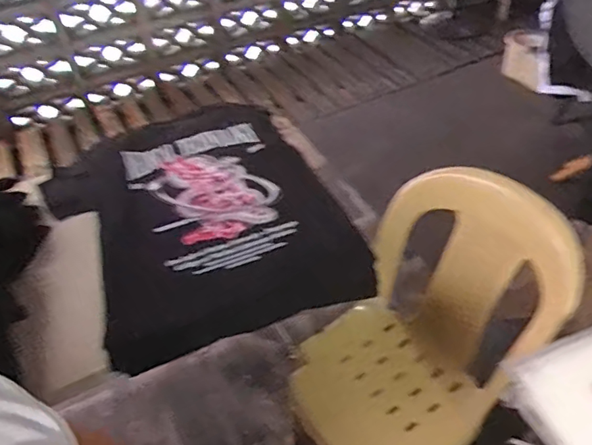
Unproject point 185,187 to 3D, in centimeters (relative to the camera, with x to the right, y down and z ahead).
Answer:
(-26.5, -8.5, 122.6)

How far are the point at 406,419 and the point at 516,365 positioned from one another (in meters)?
0.37

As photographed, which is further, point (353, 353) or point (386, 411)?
point (353, 353)

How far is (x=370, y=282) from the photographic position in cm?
101.5

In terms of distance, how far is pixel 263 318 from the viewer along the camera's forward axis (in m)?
0.99

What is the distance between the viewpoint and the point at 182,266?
1.04m

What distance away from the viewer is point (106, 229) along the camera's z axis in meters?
1.20

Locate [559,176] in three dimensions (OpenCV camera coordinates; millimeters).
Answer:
(1238, -218, 2399)

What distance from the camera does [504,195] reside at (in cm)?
111.1

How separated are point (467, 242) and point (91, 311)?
85.8cm

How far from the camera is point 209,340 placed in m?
0.97

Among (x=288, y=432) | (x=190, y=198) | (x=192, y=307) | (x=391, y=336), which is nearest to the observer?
(x=192, y=307)

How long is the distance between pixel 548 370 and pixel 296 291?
1.469ft

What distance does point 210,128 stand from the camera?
138.6cm

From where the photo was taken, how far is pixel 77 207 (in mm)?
1250

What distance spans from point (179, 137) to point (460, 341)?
2.917 ft

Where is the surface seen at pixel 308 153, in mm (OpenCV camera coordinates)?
(66, -378, 2780)

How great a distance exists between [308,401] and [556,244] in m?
0.64

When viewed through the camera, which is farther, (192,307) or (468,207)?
(468,207)

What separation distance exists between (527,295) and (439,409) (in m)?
0.32

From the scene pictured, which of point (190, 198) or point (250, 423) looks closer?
point (190, 198)

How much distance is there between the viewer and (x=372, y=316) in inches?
53.90

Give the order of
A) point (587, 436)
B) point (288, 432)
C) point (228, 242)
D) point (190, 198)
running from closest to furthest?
point (587, 436)
point (228, 242)
point (190, 198)
point (288, 432)
